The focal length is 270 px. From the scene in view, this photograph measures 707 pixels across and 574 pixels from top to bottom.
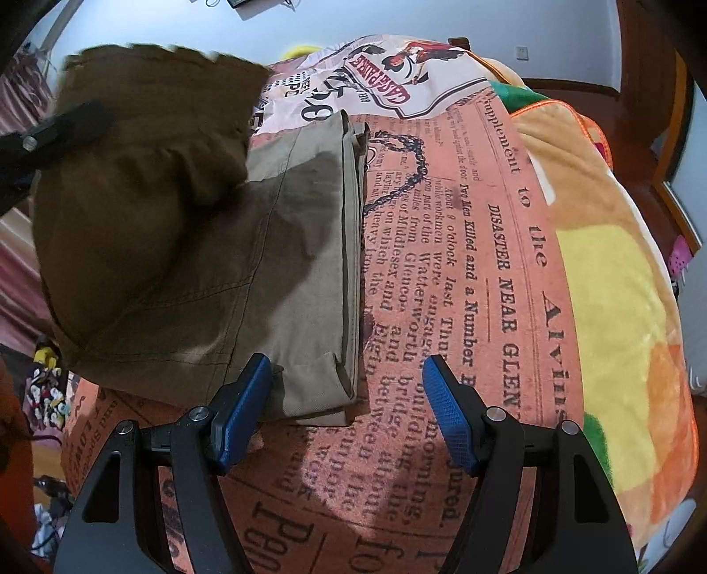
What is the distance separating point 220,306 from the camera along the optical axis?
0.141 metres

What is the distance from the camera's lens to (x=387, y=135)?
27.1 centimetres

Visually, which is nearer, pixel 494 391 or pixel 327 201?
pixel 494 391

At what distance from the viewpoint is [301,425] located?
10.6 centimetres

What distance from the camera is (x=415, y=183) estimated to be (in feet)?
0.673

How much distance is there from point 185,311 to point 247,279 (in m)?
0.043

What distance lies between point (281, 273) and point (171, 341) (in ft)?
0.248

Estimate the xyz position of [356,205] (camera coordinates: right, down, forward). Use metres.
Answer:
(0.008, -0.060, 0.179)

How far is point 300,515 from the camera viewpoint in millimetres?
77

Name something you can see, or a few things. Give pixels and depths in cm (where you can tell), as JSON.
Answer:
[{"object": "pants", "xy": [146, 186]}, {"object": "bed", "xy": [507, 274], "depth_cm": 14.9}]

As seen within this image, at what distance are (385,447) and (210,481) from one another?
0.233 feet

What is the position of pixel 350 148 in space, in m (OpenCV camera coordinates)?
(0.004, -0.130, 0.220)

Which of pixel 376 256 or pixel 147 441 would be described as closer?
pixel 147 441

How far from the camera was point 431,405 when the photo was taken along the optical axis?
0.321 feet

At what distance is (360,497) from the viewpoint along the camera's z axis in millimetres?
82

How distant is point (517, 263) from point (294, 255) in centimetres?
14.0

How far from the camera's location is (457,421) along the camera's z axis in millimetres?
74

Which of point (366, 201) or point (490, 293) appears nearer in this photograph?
point (490, 293)
